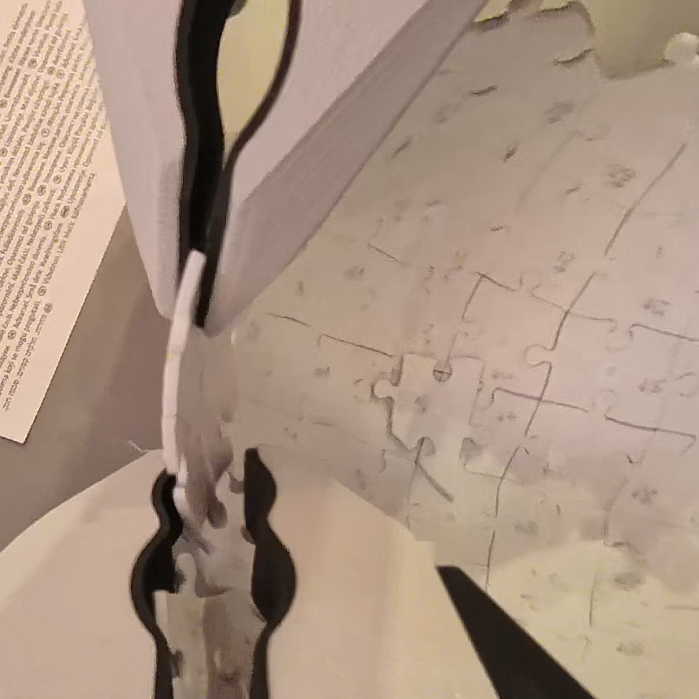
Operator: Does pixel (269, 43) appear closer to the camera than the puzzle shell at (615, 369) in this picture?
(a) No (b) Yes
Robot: a
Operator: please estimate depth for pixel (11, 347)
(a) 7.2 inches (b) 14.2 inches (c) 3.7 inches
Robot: a
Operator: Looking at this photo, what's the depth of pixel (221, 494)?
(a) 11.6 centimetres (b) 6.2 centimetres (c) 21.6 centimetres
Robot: a
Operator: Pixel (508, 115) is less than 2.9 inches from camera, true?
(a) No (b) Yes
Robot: a
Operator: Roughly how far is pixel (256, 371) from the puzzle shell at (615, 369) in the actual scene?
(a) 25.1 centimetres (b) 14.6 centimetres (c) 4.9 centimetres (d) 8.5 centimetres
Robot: d
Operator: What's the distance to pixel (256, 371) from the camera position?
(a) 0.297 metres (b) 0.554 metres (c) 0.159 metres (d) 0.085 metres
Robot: c
